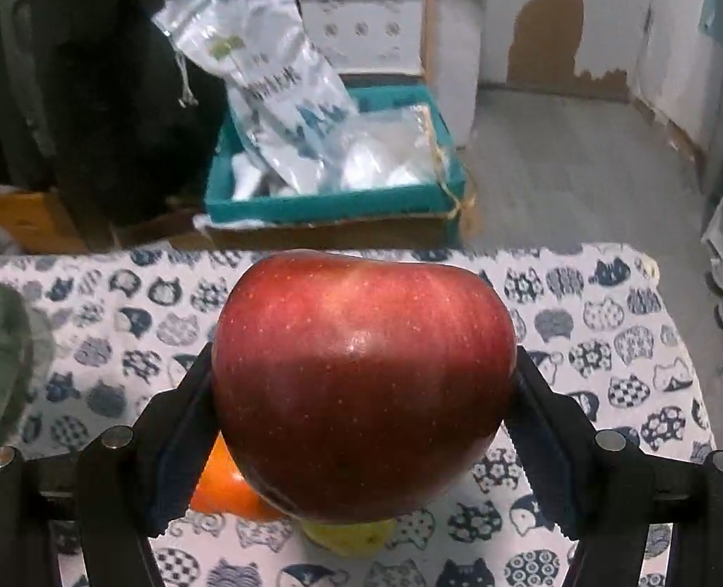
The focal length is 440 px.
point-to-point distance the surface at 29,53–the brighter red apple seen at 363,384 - 74.1 centimetres.
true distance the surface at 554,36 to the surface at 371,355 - 172.2 centimetres.
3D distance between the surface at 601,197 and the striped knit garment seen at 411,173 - Can't see any striped knit garment.
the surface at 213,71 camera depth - 49.0 centimetres.
